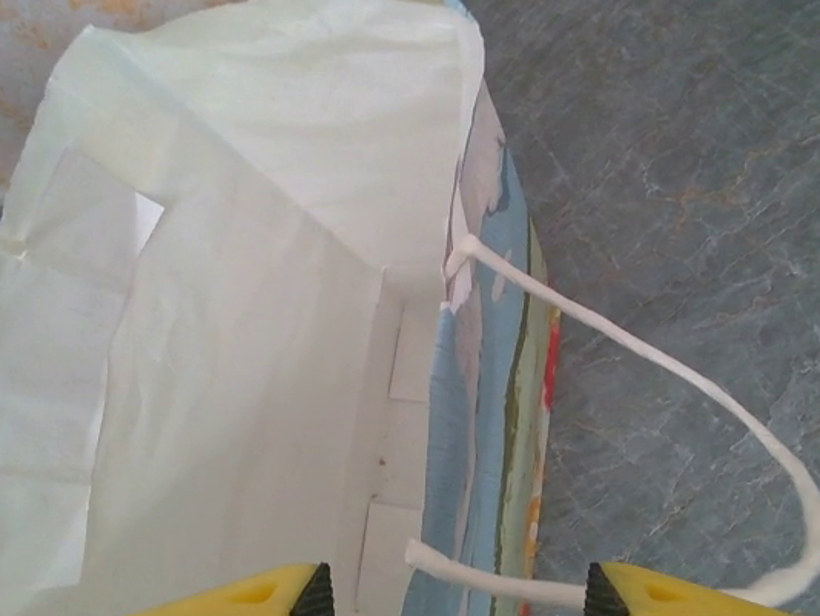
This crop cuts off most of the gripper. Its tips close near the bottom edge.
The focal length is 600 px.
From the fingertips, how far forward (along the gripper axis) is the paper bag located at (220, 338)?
approximately 16.7 centimetres
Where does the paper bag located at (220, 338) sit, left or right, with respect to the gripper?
left
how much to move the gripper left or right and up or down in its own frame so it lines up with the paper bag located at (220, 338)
10.1 centimetres left, 3.0 centimetres down
